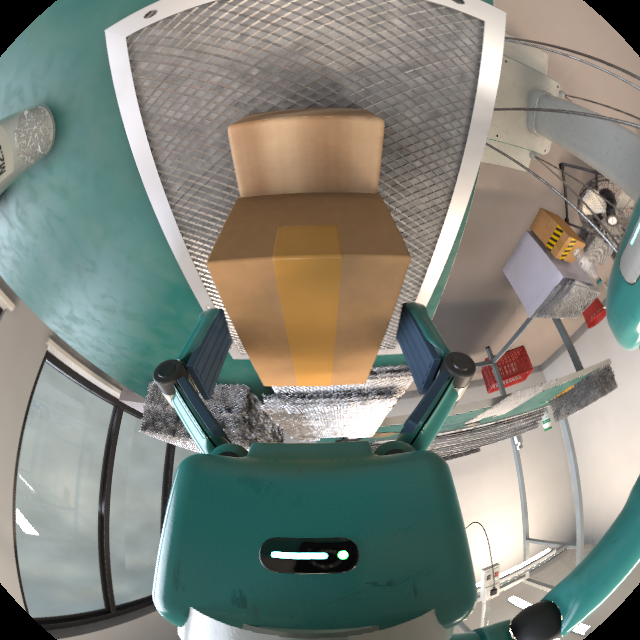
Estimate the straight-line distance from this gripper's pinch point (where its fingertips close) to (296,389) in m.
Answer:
0.287

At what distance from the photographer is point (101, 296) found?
230mm

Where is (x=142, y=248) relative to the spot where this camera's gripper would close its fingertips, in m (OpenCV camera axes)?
(-0.162, -0.068, 0.049)

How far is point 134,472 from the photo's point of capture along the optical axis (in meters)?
2.542

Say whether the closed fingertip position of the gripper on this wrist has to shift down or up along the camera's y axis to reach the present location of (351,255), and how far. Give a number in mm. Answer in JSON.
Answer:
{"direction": "up", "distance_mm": 23}

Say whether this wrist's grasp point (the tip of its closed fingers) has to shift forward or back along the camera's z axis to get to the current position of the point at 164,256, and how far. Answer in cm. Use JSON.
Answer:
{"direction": "forward", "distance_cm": 6.0}

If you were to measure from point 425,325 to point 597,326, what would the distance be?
3.398m

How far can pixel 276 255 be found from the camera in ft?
0.262

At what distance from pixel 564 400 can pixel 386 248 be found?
1.577 metres

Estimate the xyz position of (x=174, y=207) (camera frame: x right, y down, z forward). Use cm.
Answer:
(-11.0, -8.5, 15.3)

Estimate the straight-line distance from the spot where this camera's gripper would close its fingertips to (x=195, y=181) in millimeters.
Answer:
127

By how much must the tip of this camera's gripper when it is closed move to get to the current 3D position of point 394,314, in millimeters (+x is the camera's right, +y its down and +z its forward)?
(86, -7, 130)

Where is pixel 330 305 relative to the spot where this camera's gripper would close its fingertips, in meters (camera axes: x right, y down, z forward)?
(0.008, -0.007, -0.037)

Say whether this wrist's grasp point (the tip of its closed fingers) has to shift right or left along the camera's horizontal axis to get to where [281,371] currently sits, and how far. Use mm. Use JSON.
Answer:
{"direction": "left", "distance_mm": 20}

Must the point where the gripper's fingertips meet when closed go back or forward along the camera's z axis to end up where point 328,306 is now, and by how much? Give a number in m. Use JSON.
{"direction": "back", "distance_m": 0.036}

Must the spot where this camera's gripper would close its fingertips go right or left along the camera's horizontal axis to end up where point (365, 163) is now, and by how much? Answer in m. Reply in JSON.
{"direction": "right", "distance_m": 0.025}

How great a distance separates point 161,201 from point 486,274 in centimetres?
158.0

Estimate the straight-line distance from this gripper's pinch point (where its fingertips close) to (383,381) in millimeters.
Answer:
286

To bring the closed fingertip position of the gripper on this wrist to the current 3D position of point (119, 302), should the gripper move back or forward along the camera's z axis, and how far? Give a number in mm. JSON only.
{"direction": "forward", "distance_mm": 105}

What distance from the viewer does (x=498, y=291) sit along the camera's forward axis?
4.491 feet
